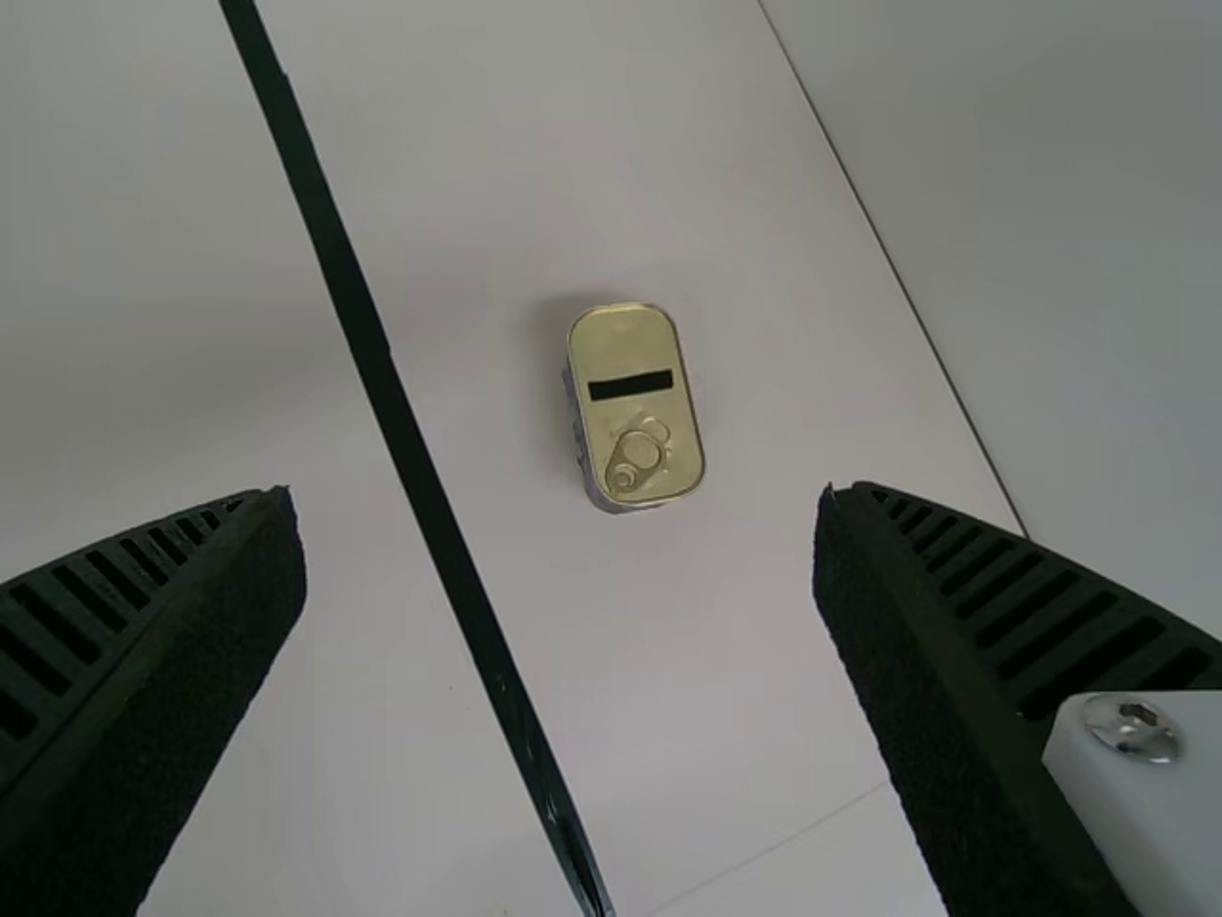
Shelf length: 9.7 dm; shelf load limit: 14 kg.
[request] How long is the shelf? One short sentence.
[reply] The shelf is 9.7 dm long.
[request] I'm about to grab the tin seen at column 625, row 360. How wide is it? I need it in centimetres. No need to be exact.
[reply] 6
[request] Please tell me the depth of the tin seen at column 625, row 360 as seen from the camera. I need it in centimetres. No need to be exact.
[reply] 37
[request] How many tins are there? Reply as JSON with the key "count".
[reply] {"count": 1}
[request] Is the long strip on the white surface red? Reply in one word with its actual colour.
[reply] Black
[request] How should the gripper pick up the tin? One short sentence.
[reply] Grip it gently by its two long sides, keeping clear of the pull tab.
